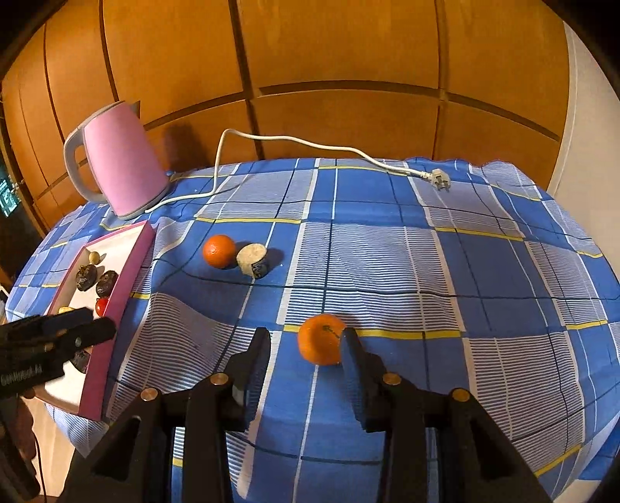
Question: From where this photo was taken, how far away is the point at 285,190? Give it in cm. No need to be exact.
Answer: around 37 centimeters

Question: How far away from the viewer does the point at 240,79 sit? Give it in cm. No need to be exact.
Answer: around 35 centimeters

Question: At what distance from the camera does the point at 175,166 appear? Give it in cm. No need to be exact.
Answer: around 51 centimeters

